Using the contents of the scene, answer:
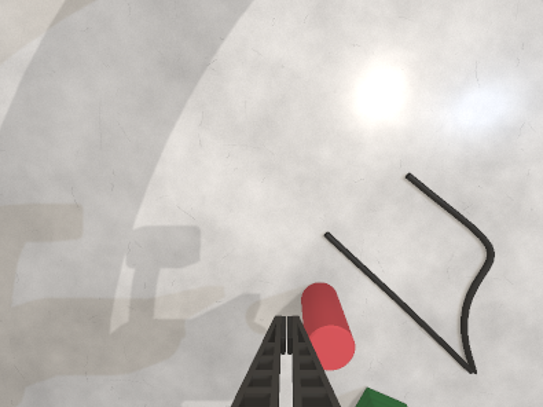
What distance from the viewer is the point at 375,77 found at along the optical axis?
0.179 meters

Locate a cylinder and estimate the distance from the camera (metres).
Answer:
(327, 326), 0.150 metres

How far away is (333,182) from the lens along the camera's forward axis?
0.631 feet

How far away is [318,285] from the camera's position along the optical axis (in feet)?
0.653

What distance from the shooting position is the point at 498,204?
0.613 ft

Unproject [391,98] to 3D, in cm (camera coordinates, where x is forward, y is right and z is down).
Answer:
(18.1, 8.3, -7.2)

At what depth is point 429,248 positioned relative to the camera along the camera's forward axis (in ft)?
0.640

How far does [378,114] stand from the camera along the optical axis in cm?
18.3

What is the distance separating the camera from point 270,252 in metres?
0.203

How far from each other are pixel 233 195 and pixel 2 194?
0.531 feet

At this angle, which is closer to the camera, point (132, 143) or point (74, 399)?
point (132, 143)

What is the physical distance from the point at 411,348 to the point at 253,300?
13.1 cm

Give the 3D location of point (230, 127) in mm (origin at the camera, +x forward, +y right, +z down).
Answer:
(191, -27, -53)

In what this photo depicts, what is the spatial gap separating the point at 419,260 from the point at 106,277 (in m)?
0.234

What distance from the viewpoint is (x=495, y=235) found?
0.625ft

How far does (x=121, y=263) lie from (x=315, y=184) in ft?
0.504
